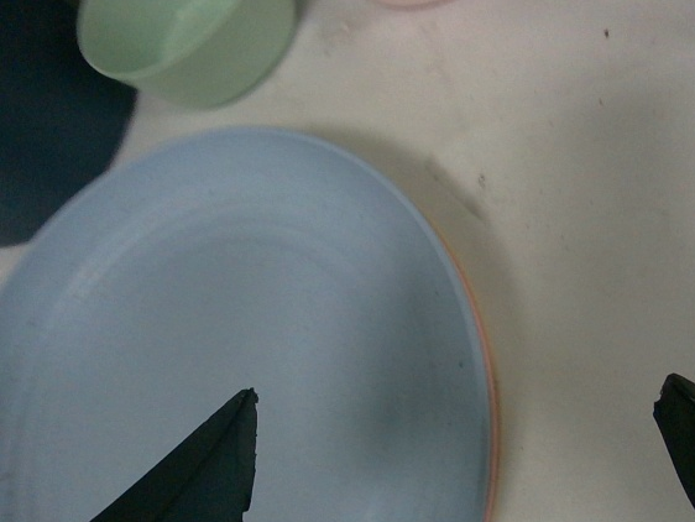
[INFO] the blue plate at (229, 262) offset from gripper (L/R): left: 8.5 cm
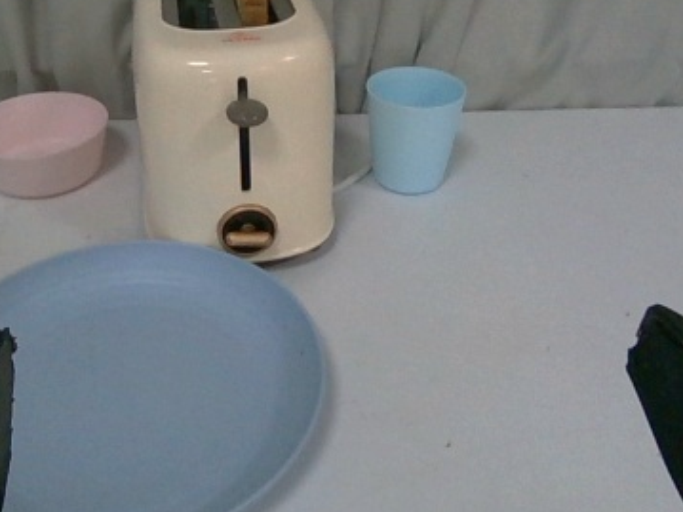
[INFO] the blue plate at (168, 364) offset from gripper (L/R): left: 4.6 cm
